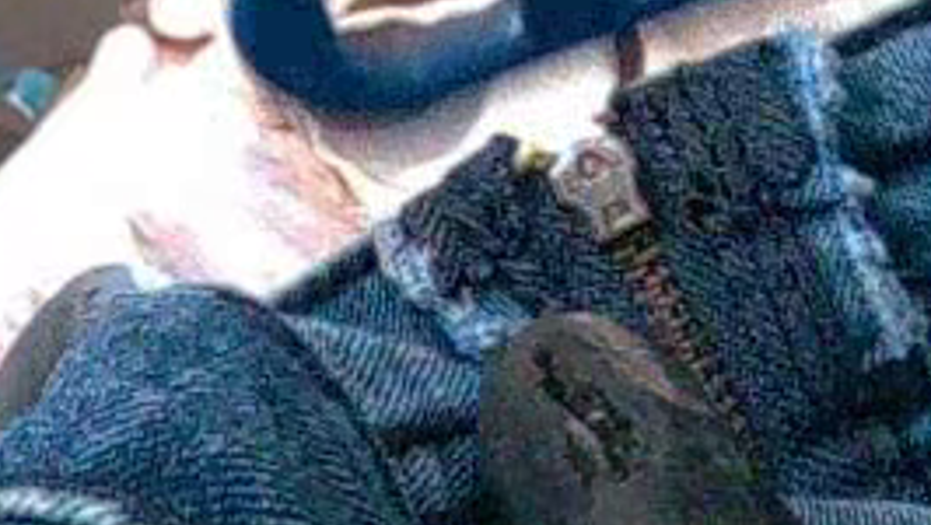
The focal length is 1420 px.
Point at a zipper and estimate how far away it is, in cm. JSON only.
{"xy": [593, 176], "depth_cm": 12.0}
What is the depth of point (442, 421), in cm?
10.0
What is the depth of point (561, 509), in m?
0.07
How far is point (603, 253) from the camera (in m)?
0.12
